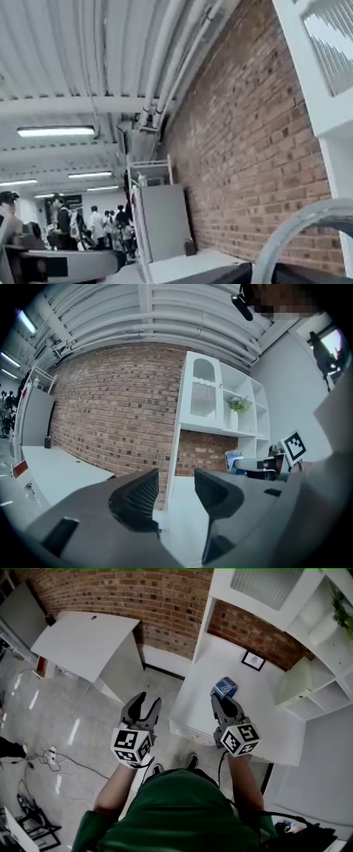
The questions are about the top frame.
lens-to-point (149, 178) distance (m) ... 3.42
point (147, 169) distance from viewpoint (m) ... 3.16
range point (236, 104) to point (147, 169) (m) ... 2.14
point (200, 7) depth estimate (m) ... 1.41
